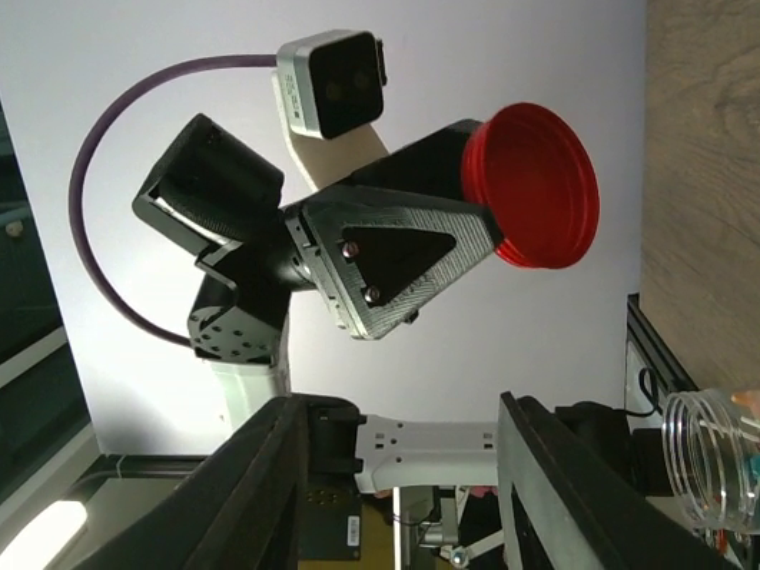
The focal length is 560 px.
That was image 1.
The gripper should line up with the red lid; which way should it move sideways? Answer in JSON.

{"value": "right"}

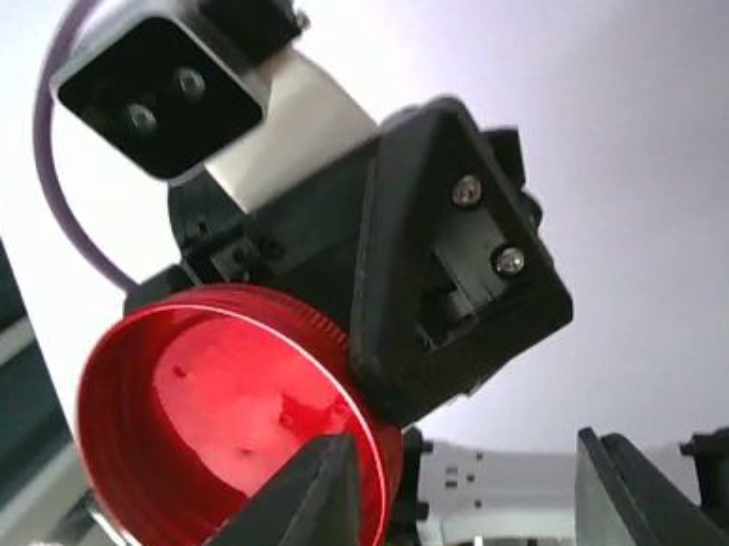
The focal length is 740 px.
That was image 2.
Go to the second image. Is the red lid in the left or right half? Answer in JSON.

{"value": "left"}

